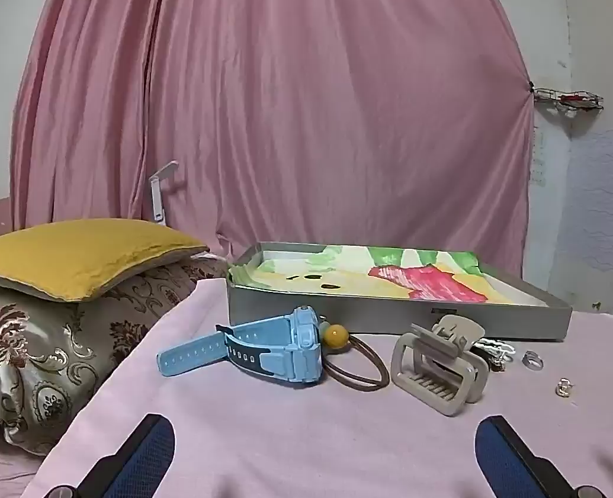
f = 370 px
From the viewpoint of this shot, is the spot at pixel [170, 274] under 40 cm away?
no
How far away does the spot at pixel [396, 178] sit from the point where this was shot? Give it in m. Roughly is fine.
1.35 m
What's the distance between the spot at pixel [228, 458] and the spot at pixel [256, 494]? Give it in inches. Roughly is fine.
1 in
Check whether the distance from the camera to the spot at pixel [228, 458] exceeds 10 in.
no
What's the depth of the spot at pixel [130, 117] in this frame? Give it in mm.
1364 mm
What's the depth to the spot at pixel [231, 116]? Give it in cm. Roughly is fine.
136 cm
